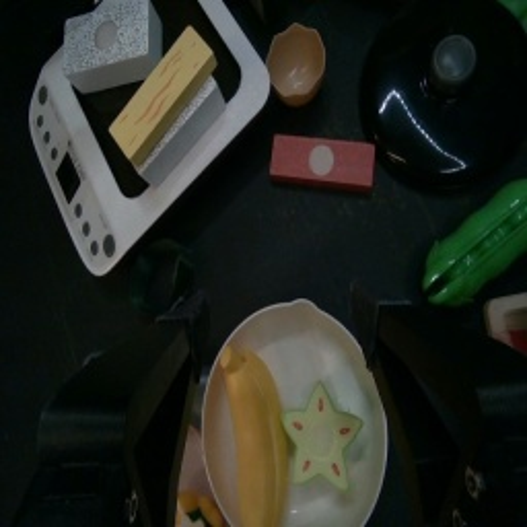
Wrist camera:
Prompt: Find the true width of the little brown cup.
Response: 0.042 meters

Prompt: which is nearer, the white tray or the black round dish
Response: the black round dish

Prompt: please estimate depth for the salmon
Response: 0.238 meters

